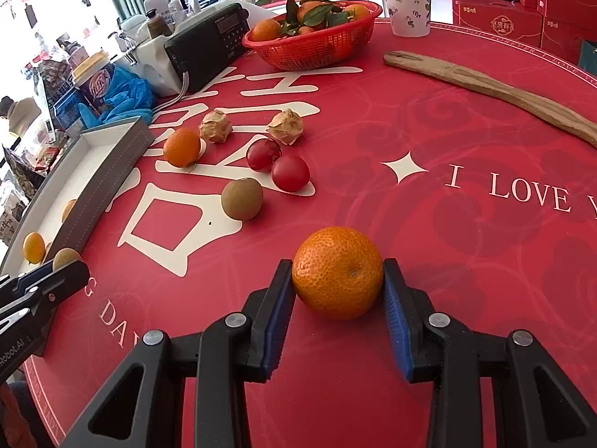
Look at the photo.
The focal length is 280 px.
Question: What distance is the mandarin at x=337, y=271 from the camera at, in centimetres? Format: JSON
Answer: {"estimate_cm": 10.0}

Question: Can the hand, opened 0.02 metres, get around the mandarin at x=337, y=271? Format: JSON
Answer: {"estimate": false}

